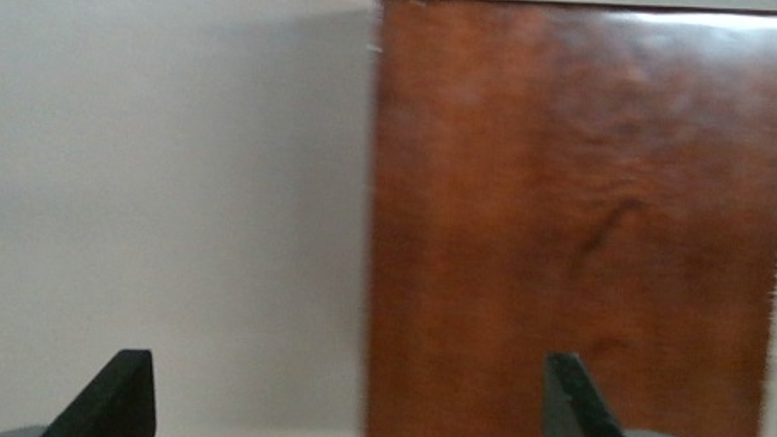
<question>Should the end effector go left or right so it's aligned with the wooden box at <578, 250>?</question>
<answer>Right</answer>
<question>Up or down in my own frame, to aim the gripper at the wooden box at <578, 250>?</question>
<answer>Down</answer>
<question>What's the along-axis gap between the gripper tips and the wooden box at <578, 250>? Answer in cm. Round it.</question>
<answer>23 cm</answer>
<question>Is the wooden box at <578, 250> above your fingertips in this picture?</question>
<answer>Yes</answer>
